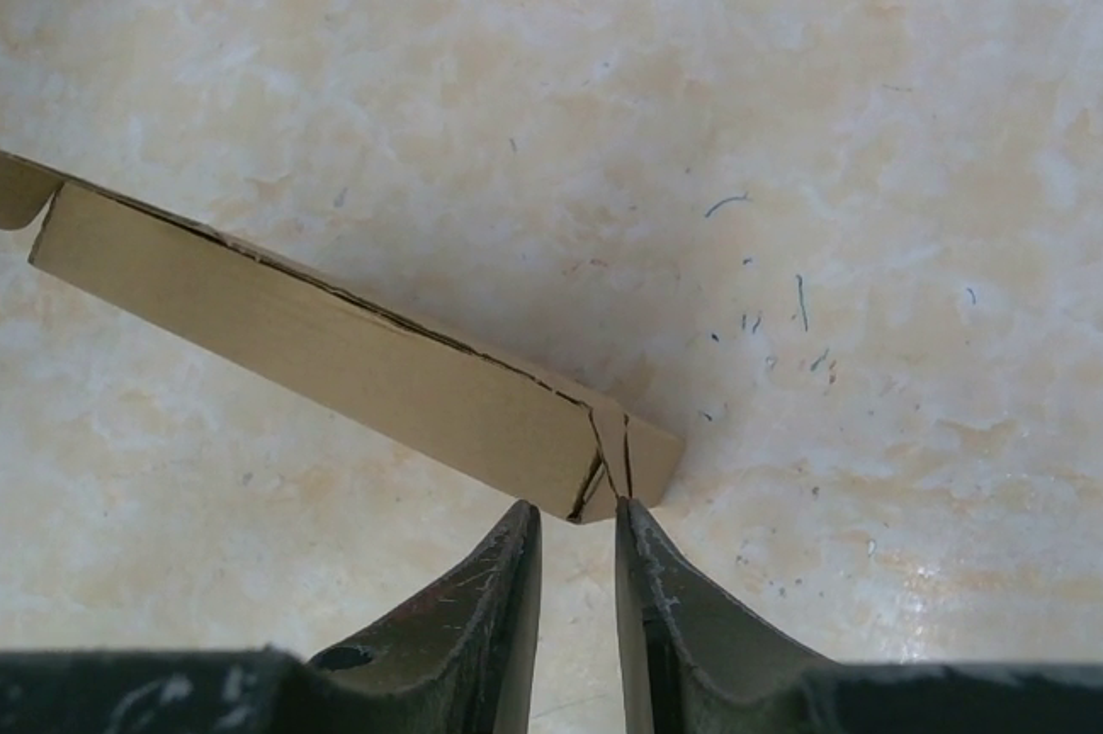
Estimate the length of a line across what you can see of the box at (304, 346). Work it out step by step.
Physical size ≈ 3.2 cm
Edges: (286, 387), (333, 285)
Size in pixels = sqrt((333 - 286)^2 + (387 - 285)^2) = 112 px
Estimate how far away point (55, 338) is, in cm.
39.0
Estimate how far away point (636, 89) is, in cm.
33.4
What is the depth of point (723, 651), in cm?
7.6
